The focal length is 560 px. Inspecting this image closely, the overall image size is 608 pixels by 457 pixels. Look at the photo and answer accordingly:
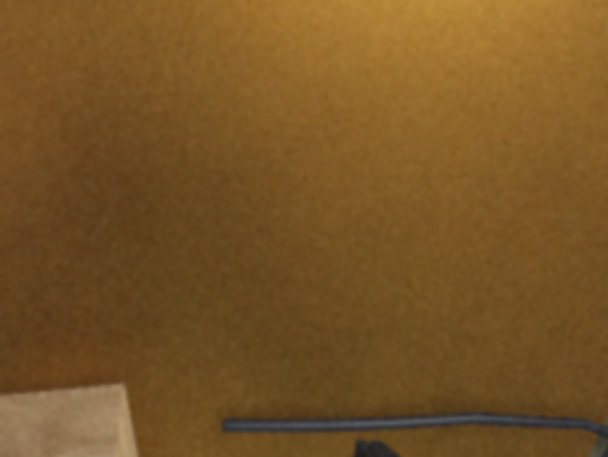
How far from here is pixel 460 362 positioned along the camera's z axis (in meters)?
0.131

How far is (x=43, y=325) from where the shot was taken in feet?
0.338

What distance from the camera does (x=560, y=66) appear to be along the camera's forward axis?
4.81 inches

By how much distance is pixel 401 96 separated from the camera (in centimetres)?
11.3

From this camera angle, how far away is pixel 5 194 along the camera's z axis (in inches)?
3.77

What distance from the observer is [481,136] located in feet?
0.393

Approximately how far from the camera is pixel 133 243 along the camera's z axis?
4.12 inches
